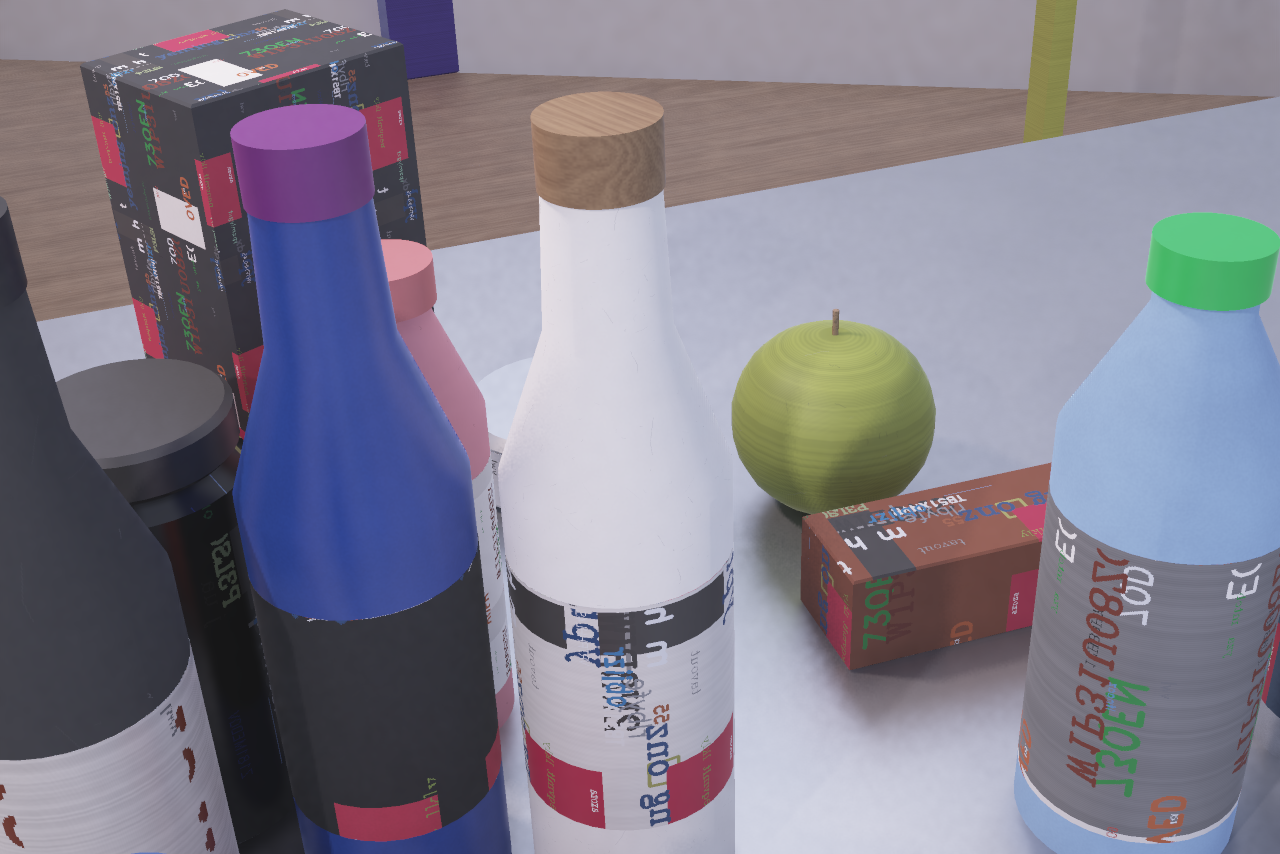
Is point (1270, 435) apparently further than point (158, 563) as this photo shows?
Yes

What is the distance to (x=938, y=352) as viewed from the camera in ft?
2.396

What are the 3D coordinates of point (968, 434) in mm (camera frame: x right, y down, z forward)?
(141, 3, 665)

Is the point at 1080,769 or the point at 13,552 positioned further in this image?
the point at 1080,769

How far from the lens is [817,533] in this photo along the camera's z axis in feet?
1.769

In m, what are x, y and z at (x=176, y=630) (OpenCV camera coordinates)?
(-0.108, 0.047, 0.359)

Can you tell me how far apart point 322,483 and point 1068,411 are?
0.196m

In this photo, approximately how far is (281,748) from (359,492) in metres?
0.135

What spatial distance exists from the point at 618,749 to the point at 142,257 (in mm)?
222

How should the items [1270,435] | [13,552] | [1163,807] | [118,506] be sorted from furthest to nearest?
1. [1163,807]
2. [1270,435]
3. [118,506]
4. [13,552]

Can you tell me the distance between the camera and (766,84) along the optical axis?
341.2 centimetres

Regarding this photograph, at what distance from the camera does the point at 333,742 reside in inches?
15.80

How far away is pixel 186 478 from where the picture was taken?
40.8 cm

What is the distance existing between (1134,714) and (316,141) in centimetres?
26.1

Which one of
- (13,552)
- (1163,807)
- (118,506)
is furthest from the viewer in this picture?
(1163,807)

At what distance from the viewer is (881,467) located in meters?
0.578

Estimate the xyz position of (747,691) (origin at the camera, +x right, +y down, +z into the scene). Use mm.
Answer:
(37, 90, 526)

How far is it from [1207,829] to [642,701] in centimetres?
17.5

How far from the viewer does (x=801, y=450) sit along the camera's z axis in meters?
0.575

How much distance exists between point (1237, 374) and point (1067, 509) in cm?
5.7

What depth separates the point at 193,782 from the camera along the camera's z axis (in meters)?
0.372

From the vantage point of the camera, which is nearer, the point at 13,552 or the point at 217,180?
the point at 13,552

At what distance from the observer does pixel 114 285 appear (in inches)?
103.25
